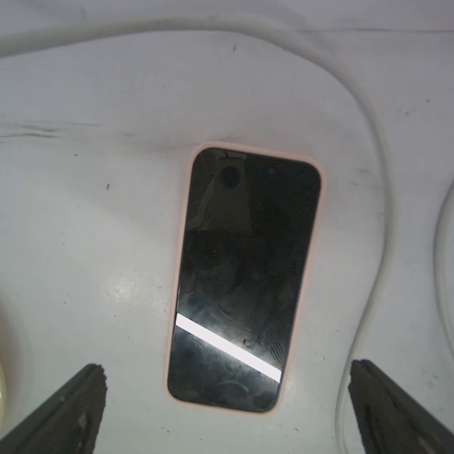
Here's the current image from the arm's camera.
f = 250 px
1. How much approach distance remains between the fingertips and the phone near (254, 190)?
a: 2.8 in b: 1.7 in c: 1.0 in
a
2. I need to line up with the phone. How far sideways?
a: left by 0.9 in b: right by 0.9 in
b
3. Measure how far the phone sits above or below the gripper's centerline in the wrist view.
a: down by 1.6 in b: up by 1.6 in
b
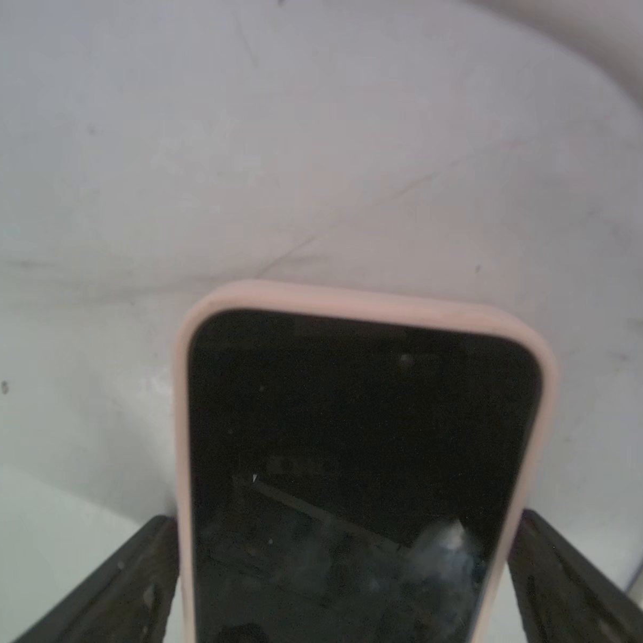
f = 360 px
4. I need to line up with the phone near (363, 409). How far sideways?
Right by 0.3 in
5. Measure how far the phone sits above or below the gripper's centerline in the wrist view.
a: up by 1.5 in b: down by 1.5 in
a
